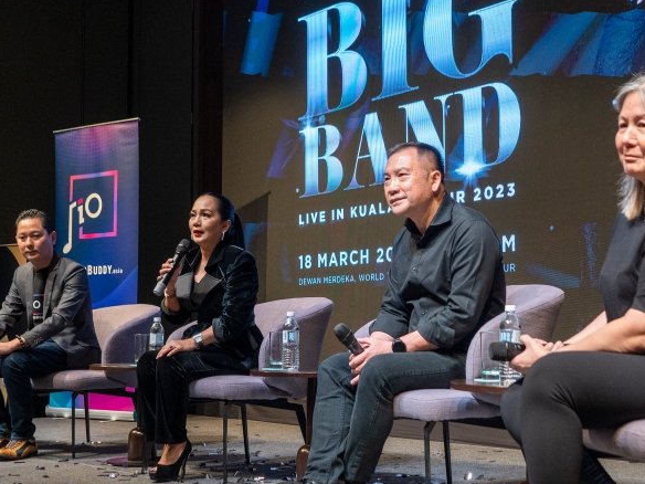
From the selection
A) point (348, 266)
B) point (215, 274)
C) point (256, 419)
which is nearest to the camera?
point (215, 274)

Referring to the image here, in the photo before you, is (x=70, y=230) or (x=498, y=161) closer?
(x=498, y=161)

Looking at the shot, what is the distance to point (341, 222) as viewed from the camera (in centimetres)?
592

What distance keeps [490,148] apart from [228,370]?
80.9 inches

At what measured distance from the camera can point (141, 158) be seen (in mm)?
7694

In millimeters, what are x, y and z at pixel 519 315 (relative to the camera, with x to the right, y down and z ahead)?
(657, 244, 2829)

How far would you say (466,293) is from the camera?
2.89 meters

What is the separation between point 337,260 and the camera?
5931mm

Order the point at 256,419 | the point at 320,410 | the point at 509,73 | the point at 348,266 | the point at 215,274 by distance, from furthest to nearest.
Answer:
the point at 256,419, the point at 348,266, the point at 509,73, the point at 215,274, the point at 320,410

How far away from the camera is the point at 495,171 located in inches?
193

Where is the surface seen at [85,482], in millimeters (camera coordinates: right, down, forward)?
(-1039, 1058, 3847)

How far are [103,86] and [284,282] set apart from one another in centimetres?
321

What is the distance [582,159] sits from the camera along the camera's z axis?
14.8 feet

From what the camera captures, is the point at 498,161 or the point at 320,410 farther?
the point at 498,161

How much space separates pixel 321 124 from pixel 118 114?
117 inches

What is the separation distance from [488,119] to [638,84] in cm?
293

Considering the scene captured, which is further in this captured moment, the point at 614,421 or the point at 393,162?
the point at 393,162

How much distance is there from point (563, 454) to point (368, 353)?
1137 mm

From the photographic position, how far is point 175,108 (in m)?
7.87

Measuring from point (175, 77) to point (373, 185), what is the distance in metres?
2.98

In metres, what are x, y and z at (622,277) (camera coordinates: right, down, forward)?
(0.73, 0.09, 2.05)

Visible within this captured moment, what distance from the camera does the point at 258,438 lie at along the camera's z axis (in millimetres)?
5654

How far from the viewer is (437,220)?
3127 mm
